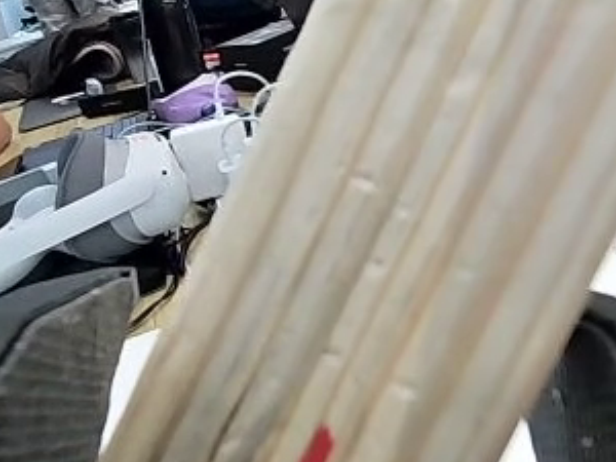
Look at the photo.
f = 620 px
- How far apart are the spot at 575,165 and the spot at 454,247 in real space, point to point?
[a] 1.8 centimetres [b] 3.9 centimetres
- a
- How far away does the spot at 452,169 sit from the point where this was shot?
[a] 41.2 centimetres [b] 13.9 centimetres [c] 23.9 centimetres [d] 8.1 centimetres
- d
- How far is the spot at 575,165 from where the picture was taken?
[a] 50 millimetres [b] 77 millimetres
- b
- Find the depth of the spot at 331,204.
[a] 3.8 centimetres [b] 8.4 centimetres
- b
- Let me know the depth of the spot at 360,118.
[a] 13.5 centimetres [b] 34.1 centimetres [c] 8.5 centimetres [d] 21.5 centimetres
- c
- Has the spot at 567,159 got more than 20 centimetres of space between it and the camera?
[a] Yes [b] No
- b
